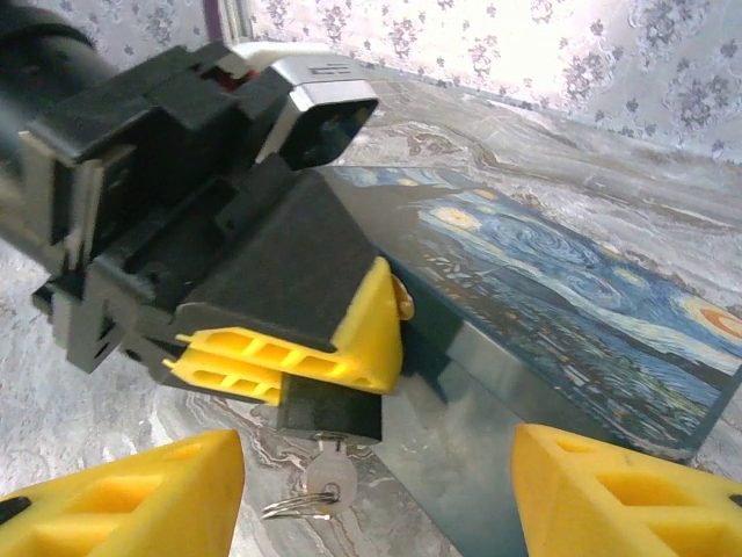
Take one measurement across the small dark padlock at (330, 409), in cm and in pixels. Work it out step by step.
True size ≈ 1.3 cm
Opposite edges: (328, 432), (333, 384)
Size in the image = √((333 − 328)² + (432 − 384)²) = 48 px
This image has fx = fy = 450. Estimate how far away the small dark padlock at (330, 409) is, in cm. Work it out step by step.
Distance from the camera = focal length × true size ÷ size in the image = 450 × 1.3 ÷ 48 = 12.2 cm
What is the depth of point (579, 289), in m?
0.158
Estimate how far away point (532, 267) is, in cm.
16.5
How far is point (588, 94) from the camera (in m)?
0.489
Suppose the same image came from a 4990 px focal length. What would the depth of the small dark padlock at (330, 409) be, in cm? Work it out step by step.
Distance from the camera = focal length × true size ÷ size in the image = 4990 × 1.3 ÷ 48 = 135.1 cm
